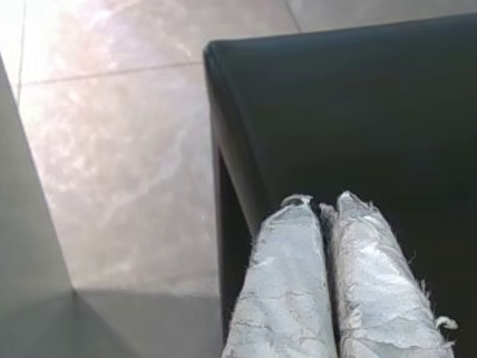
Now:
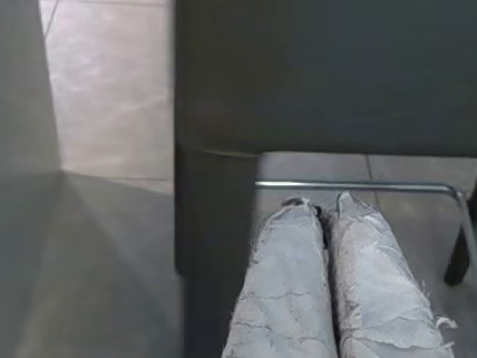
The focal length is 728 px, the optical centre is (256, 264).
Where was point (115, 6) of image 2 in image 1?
[80, 81]
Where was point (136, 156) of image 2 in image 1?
[146, 256]
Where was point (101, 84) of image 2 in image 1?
[89, 176]
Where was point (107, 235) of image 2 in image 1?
[139, 357]
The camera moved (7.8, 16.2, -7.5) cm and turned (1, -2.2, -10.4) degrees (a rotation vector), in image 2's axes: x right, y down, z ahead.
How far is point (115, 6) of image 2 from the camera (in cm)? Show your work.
Same point in image 1: (80, 81)
Lens distortion: small
Without the rotation = (80, 81) rotated by (-1, 2.2, 10.4) degrees = (144, 70)
Shift in y = 70 - 6 = 64 px
Pixels from centre = 70 - 264 = -194 px
Depth = (focal length * move down - pixels from centre * move ahead) / shift = (728 * 16.2 - (-194) * (-7.5)) / 64 = (11793.6 - 1455) / 64 = 10338.6 / 64 = 161.5 cm
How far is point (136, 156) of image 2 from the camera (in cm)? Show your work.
Same point in image 1: (146, 256)
Lens distortion: small
Without the rotation = (146, 256) rotated by (-1, 2.2, 10.4) degrees = (176, 252)
Shift in y = 252 - 156 = 96 px
Pixels from centre = 252 - 264 = -12 px
Depth = (focal length * move down - pixels from centre * move ahead) / shift = (728 * 16.2 - (-12) * (-7.5)) / 96 = (11793.6 - 90) / 96 = 11703.6 / 96 = 121.9 cm
